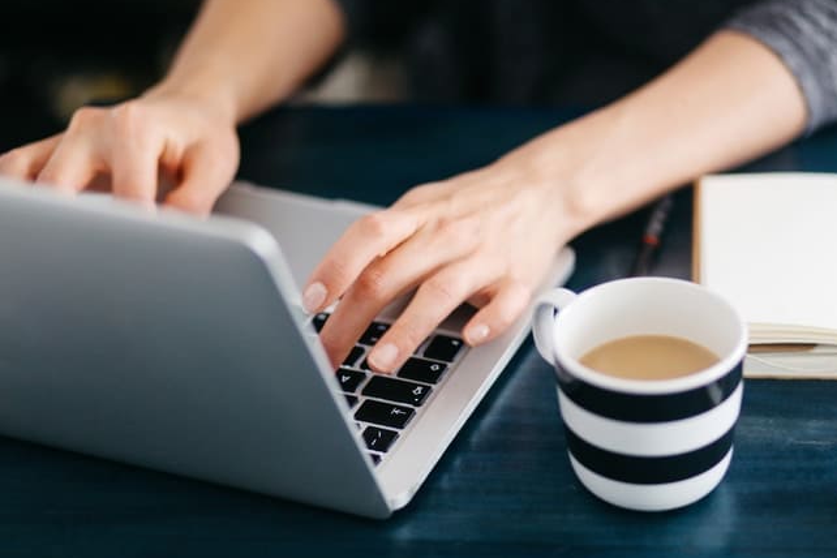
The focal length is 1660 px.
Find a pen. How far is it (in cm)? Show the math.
Position in the image: (652, 235)
Edge pixels: (636, 275), (668, 193)
Span in pixels = sqrt((668 - 636)**2 + (275 - 193)**2) = 88 px
Actual span ~ 4.7 cm
Distance from the camera = focal length * actual span / span in pixels = 1660 * 4.7 / 88 = 88.7 cm
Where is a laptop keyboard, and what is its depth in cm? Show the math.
Position in the image: (395, 390)
Edge pixels: (355, 421), (445, 334)
Span in pixels = sqrt((445 - 355)**2 + (421 - 334)**2) = 125 px
Actual span ~ 5.8 cm
Distance from the camera = focal length * actual span / span in pixels = 1660 * 5.8 / 125 = 77.0 cm
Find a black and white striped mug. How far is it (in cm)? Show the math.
Position in the image: (643, 412)
Edge pixels: (614, 282), (677, 506)
Span in pixels = sqrt((677 - 614)**2 + (506 - 282)**2) = 233 px
Actual span ~ 9.9 cm
Distance from the camera = focal length * actual span / span in pixels = 1660 * 9.9 / 233 = 70.5 cm
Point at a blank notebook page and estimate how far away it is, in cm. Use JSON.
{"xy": [808, 254], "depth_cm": 83.0}
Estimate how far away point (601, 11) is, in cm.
111.2
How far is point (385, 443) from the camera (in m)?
0.743
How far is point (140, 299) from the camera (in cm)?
64.5
